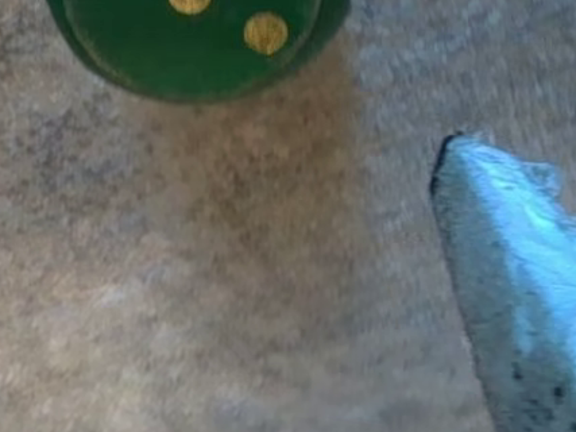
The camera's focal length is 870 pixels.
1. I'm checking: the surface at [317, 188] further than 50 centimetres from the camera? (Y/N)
N
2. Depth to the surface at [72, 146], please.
22.7 centimetres.
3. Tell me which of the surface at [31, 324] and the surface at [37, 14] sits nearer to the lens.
the surface at [37, 14]
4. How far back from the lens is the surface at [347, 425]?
Depth: 31.8 centimetres.
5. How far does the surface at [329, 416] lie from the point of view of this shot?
That's 31.4 centimetres.
